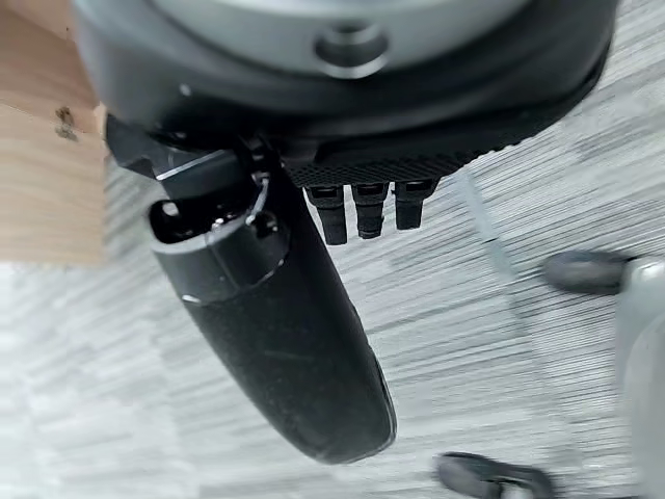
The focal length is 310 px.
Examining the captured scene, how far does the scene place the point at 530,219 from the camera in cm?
53.5

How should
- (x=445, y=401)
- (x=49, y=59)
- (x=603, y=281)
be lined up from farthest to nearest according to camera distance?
(x=49, y=59) → (x=445, y=401) → (x=603, y=281)

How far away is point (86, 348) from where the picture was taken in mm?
1222

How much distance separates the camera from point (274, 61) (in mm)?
46

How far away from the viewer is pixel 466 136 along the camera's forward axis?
0.200ft

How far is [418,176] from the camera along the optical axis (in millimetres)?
78

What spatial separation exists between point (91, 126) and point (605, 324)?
1413 mm

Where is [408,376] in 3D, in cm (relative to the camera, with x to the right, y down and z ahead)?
(15.0, 22.8, 61.6)

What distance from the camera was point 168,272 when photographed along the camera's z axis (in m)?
0.067

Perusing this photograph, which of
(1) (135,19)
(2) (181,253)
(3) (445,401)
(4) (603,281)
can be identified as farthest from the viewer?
(3) (445,401)

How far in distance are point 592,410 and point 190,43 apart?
66.5cm

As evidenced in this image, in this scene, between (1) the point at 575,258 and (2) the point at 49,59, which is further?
(2) the point at 49,59

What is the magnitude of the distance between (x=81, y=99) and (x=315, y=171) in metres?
1.316

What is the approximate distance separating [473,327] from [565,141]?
34.4 cm

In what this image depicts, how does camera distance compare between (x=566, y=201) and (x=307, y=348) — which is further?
(x=566, y=201)

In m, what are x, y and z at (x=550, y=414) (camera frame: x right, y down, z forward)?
(0.352, 0.250, 0.511)

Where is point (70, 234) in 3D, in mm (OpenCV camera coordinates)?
(-780, -76, 940)

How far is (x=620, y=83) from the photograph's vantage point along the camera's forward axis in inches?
19.24

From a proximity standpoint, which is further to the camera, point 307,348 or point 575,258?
point 575,258

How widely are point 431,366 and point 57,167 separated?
1152 millimetres

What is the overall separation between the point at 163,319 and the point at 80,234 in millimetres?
357

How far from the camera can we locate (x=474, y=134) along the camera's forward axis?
60 mm

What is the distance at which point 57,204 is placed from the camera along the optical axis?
92.2 centimetres
